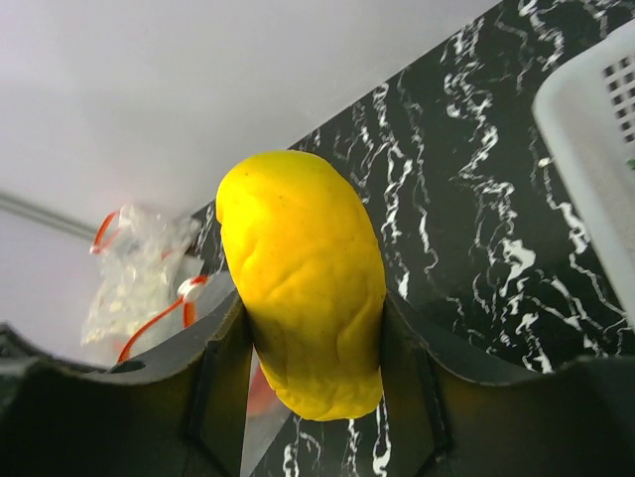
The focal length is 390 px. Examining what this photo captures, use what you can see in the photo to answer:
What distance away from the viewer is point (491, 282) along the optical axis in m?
0.377

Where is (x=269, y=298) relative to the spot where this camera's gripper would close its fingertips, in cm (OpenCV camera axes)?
(-1.3, -0.3, -3.8)

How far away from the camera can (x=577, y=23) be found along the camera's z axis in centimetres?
41.9

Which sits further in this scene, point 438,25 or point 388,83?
point 388,83

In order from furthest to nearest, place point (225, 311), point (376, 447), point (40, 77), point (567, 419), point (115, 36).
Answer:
point (40, 77) > point (115, 36) > point (376, 447) > point (225, 311) > point (567, 419)

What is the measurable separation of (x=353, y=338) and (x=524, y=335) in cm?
28.4

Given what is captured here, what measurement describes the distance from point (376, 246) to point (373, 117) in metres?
0.516

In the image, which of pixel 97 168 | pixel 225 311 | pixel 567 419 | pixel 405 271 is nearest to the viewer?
pixel 567 419

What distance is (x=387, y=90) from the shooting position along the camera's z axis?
0.596 m

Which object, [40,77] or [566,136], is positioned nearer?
[566,136]

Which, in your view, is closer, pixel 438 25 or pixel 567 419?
pixel 567 419

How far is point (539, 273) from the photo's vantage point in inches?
13.81

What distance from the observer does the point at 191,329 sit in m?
0.099

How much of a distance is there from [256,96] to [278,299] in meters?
0.586

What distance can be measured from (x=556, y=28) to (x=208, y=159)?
0.587 m

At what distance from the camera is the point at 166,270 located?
80.9 cm

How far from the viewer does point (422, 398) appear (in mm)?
78

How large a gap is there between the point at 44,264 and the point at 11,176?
198mm

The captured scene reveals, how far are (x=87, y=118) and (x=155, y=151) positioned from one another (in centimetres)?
11.9

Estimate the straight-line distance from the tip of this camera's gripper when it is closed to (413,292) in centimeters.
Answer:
30.4

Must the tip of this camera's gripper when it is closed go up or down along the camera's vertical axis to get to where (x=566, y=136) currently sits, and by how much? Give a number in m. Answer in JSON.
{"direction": "up", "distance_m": 0.094}

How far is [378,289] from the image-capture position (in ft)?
0.399

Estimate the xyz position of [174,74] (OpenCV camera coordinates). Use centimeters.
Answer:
(-22.3, -25.5, 58.3)

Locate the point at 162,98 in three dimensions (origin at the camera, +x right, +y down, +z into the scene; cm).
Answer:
(-25.7, -23.2, 62.2)

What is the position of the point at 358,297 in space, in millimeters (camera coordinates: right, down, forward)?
(11, 16, 115)

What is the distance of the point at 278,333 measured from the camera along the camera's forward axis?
11.6 cm

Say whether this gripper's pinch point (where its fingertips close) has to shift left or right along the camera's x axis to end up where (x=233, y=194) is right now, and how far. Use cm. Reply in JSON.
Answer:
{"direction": "left", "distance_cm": 2.2}
